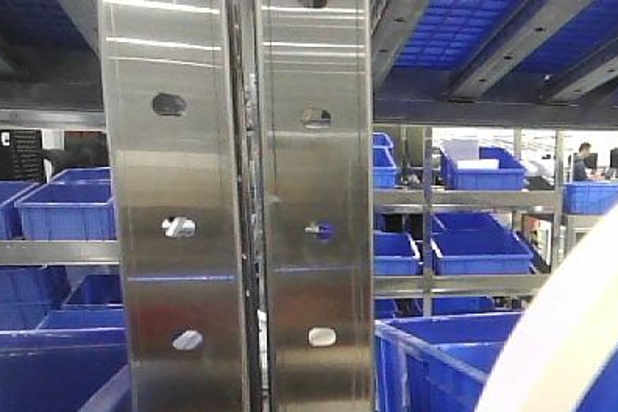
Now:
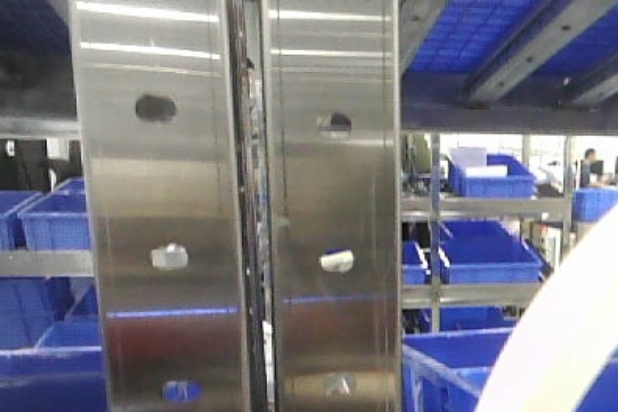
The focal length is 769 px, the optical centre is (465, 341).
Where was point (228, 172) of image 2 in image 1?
[228, 162]
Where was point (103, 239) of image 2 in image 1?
[125, 217]
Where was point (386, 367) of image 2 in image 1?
[362, 329]
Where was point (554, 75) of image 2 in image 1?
[533, 72]
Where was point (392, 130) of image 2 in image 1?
[365, 123]
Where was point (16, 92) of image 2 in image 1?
[23, 85]
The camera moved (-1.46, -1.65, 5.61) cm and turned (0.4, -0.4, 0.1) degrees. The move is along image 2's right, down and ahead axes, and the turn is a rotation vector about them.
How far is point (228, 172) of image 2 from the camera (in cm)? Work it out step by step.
Match in image 1: (228, 162)
Lens distortion: small
Without the rotation = (228, 162) rotated by (-0.4, 0.4, -0.1) degrees = (234, 168)
Shift in x = 234 − 228 = 6 px, too small to triangulate
Estimated depth ≈ 26.7 cm
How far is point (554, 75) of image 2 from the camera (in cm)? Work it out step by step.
Match in image 1: (533, 72)
Lens distortion: small
Without the rotation = (533, 72) rotated by (-0.4, 0.4, -0.1) degrees = (538, 78)
Shift in x = 538 − 554 = -16 px
Pixels from centre = 538 − 465 = 73 px
Depth = (focal length × move right − pixels from centre × move ahead) ÷ shift = (769 × (-1.46) − 73 × 5.61) ÷ (-16) = (-1122.74 − 409.53) ÷ (-16) = -1532.27 ÷ (-16) = 95.8 cm
